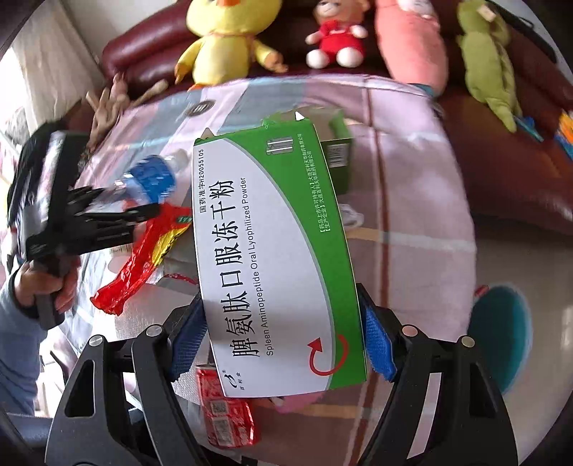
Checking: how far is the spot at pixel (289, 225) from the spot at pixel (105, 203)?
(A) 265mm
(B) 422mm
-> (A) 265mm
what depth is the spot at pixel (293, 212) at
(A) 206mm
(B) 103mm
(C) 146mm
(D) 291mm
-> (B) 103mm
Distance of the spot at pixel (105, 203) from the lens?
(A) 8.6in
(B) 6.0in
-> (A) 8.6in
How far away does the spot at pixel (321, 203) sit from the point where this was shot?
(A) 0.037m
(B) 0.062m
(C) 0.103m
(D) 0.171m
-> (C) 0.103m
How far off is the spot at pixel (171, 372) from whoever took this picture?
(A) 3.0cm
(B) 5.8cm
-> (B) 5.8cm
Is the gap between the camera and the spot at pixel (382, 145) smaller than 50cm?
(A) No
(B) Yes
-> (B) Yes
